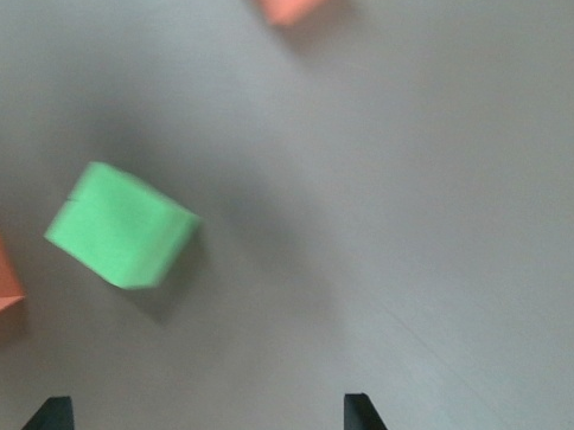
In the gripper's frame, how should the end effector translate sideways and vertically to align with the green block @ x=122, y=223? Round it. 6 cm left, 5 cm up
